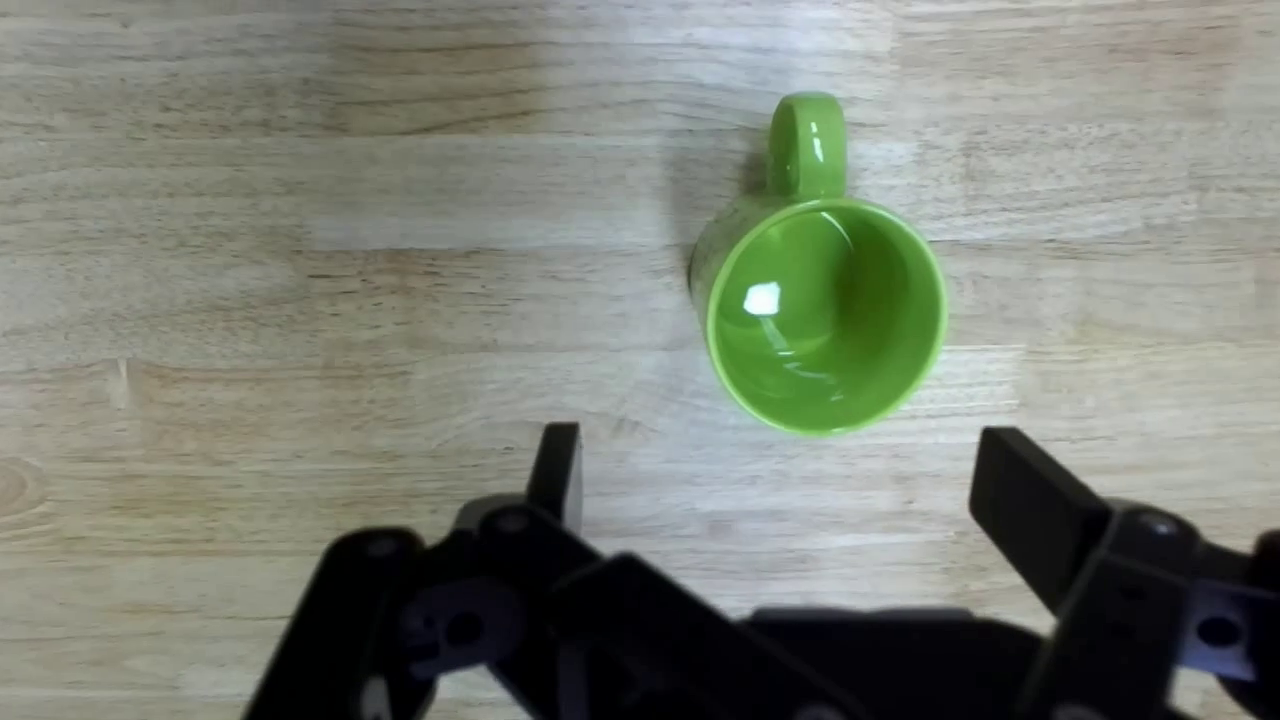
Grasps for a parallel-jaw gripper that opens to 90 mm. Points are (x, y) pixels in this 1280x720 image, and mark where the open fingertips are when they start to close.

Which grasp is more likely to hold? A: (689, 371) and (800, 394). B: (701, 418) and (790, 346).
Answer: B

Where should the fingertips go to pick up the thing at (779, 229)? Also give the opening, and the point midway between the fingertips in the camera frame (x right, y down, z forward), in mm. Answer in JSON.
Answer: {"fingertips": [[728, 409], [748, 181]], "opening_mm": 90, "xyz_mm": [37, -25, 285]}

